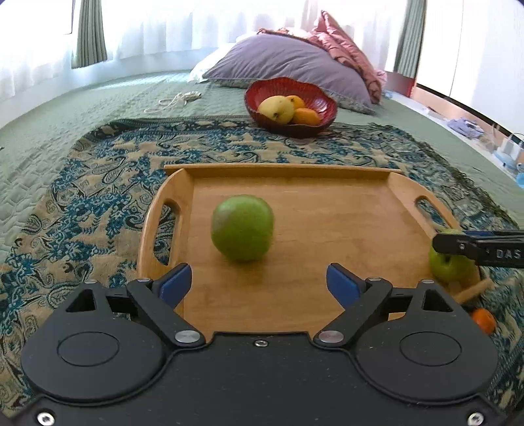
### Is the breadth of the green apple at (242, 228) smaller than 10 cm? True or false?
true

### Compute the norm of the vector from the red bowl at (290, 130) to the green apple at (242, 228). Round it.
34 cm

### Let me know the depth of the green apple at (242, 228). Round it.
19 cm

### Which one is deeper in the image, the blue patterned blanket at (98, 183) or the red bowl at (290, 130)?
the red bowl

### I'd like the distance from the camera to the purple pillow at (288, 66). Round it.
81 cm

